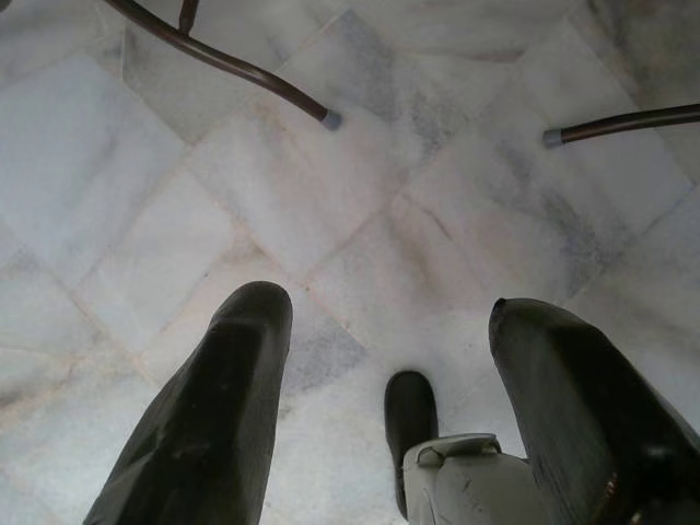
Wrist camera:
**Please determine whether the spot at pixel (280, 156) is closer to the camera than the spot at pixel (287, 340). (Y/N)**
N

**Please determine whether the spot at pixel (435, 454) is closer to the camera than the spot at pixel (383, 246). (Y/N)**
Y

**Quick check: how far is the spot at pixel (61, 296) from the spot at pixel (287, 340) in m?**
0.72m

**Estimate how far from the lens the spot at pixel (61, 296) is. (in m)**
0.67m

